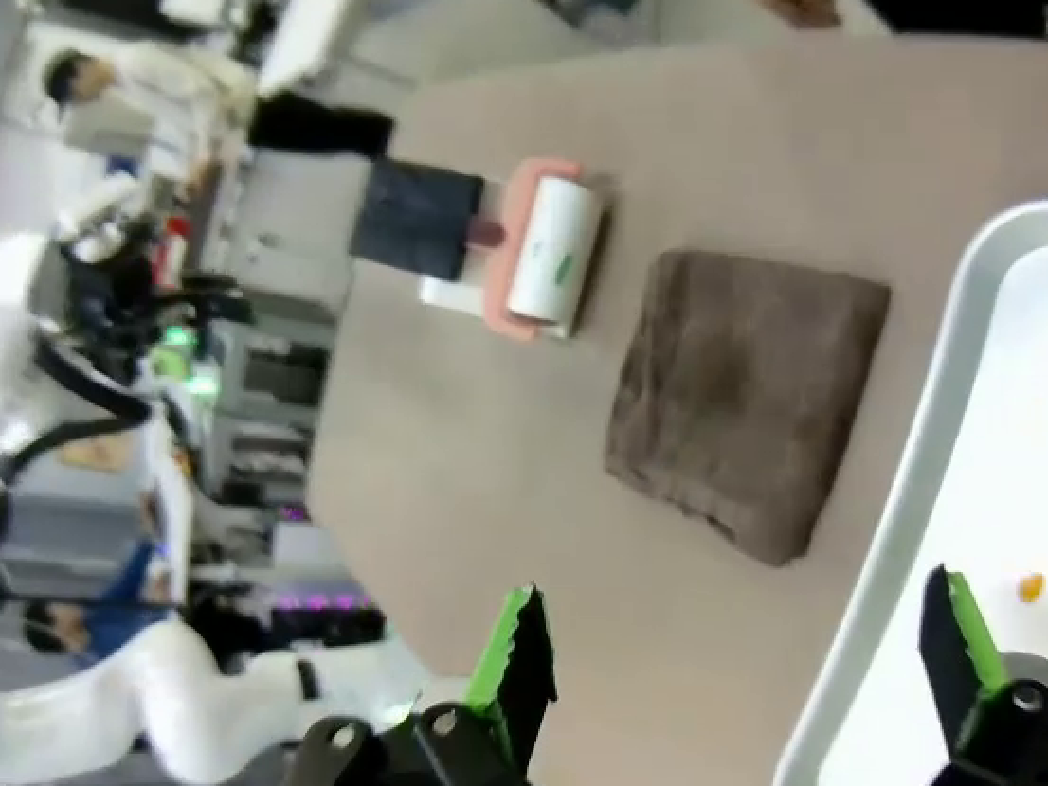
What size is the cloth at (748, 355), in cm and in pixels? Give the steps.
Actual span ≈ 15.2 cm
Endpoints: (699, 518), (776, 264)
Span in the image = √((776 - 699)² + (518 - 264)²) = 265 px
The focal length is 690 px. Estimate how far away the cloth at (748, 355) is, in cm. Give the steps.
Distance = focal length · actual span / span in the image = 690 · 15.2 / 265 = 39.6 cm
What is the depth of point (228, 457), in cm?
191.4
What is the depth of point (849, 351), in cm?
34.2
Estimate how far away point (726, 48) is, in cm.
44.2
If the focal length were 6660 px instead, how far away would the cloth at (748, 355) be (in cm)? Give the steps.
Distance = focal length · actual span / span in the image = 6660 · 15.2 / 265 = 382.0 cm
